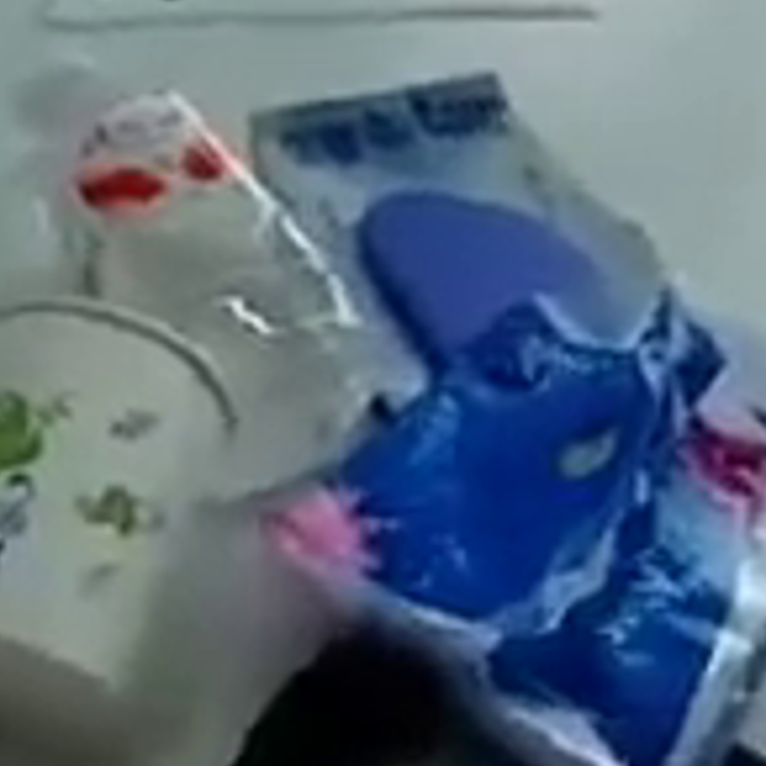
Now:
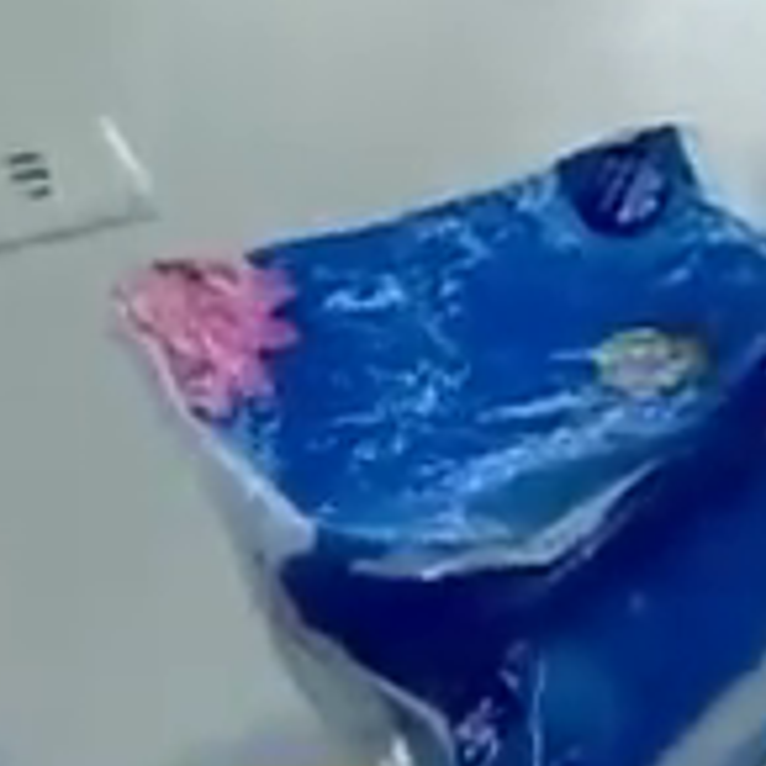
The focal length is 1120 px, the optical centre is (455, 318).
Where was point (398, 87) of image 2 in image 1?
out of view
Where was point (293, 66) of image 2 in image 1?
out of view
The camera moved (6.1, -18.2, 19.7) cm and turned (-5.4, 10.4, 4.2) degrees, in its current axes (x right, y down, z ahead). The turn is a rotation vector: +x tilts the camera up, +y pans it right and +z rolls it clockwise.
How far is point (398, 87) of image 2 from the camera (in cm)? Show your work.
Same point in image 1: out of view, so can't triangulate
Estimated depth ≈ 47.4 cm
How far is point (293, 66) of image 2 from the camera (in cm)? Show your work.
Same point in image 1: out of view, so can't triangulate
Estimated depth ≈ 46.5 cm
